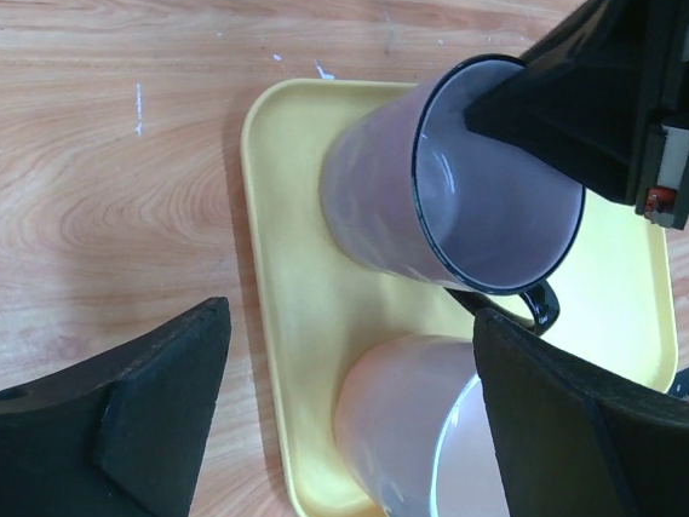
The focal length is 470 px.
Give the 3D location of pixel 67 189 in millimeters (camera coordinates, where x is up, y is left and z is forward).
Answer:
(28, 112, 191)

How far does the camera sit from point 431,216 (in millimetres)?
247

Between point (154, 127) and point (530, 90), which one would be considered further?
point (154, 127)

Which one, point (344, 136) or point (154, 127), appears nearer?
point (154, 127)

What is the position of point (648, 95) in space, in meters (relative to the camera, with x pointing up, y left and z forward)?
(0.045, -0.084, 0.128)

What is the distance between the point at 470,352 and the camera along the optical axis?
187 mm

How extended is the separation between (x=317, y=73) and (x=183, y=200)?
0.095 m

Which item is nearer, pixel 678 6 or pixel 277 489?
pixel 678 6

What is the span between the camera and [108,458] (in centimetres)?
7.8

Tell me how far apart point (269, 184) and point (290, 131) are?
0.095ft

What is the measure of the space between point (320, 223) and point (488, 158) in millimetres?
87

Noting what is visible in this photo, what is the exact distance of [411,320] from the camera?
258 mm

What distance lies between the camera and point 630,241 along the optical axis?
1.124 ft

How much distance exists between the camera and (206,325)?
127mm

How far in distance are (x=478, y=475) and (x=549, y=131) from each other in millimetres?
162

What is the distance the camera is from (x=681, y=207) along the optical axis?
5.74 inches

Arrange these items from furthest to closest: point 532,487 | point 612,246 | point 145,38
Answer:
point 612,246 → point 145,38 → point 532,487

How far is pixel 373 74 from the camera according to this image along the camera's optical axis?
25.5cm

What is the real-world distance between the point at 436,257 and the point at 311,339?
0.092 metres

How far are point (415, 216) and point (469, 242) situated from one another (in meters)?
0.076

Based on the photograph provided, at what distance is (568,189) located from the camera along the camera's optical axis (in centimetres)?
19.2

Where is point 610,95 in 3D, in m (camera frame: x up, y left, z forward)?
(0.053, -0.087, 0.151)

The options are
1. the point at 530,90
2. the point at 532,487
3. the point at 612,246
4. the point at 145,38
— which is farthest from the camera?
the point at 612,246
